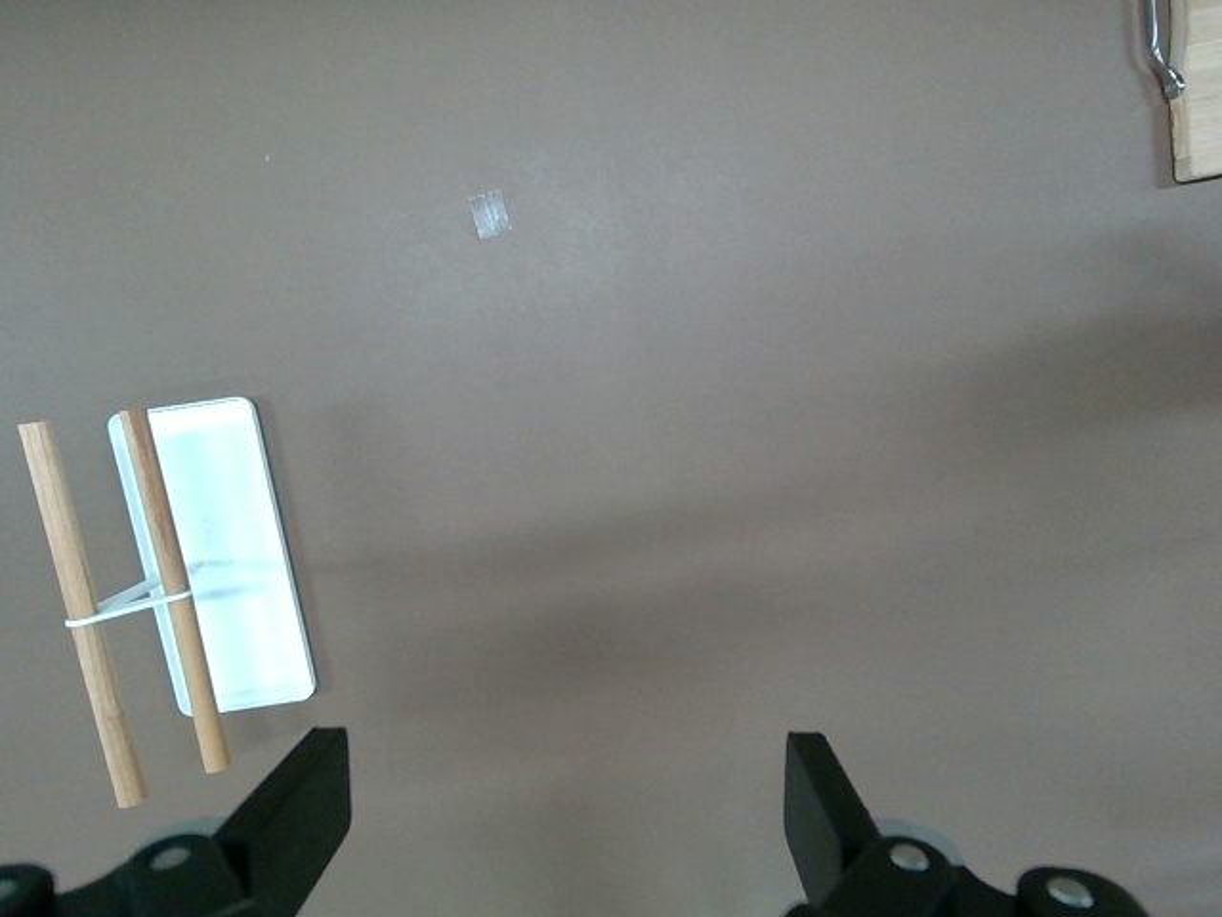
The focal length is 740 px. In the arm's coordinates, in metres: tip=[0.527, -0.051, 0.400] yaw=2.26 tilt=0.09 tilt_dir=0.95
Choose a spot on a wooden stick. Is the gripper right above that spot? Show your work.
Wooden stick: pixel (44, 459)
Where the gripper would land: (590, 457)
Gap right in the picture ≈ -0.310 m
Gap up in the picture ≈ 0.028 m
Picture right, in the arm's axes = (cos(yaw), sin(yaw)) = (cos(2.26), sin(2.26)) = (-0.636, 0.772)
Picture up, in the arm's axes = (-sin(yaw), cos(yaw)) = (-0.772, -0.636)
Move = gap right × picture right + gap up × picture up = -0.310 × (-0.636, 0.772) + 0.028 × (-0.772, -0.636) = (0.176, -0.257) m
Goal = tip + move = (0.527, -0.051) + (0.176, -0.257) = (0.703, -0.308) m
Distance to move = √(0.176² + (-0.257)²) = 0.311 m
Lined up (within 0.02 m)? 0.311 ≥ 0.02, so no
